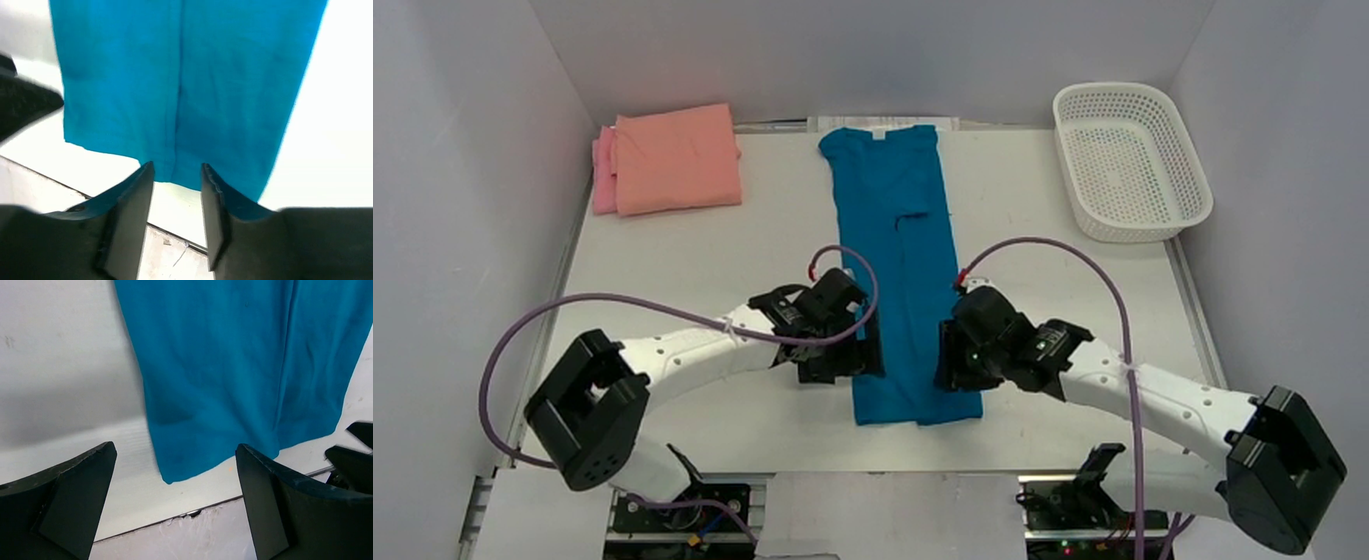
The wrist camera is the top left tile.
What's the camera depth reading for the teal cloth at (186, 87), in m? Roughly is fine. 0.18 m, roughly.
